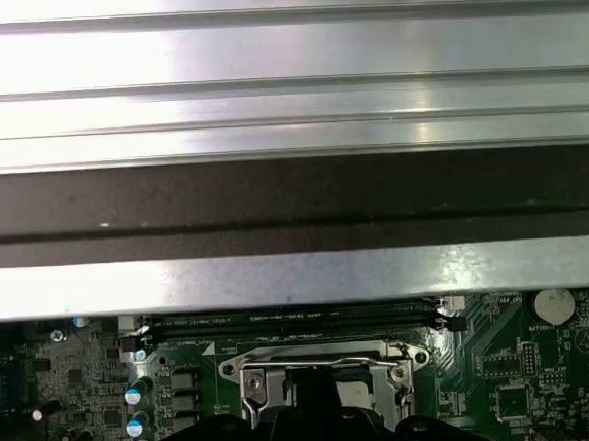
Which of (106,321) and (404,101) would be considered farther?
(404,101)

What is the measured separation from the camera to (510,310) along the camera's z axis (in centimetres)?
20.3

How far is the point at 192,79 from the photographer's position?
22.8 cm

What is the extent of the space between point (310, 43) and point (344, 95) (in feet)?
0.113

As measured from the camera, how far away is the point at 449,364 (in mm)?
200

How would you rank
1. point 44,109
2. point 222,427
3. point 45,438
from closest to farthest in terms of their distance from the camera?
1. point 222,427
2. point 45,438
3. point 44,109

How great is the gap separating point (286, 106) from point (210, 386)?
0.155m

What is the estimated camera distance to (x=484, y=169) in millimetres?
51

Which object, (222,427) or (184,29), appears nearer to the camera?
(222,427)

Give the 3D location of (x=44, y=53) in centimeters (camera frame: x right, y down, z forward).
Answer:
(-13.8, -9.2, 22.3)

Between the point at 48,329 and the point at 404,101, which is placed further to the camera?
the point at 404,101

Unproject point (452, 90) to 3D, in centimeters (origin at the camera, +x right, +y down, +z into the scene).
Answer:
(9.1, -7.5, 23.7)

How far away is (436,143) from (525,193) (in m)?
0.201

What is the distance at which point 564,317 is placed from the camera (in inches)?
7.77

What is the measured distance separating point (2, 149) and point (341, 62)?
194 mm

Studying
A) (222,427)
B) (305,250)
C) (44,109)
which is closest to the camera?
(305,250)

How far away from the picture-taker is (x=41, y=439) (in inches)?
7.50

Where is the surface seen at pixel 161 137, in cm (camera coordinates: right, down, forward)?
(-7.6, -4.7, 23.2)

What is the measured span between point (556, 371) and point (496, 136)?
5.18 inches

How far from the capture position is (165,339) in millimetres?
194

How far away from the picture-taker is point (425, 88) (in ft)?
0.775

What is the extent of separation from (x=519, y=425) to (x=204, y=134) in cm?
22.5

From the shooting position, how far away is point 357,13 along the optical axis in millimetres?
231
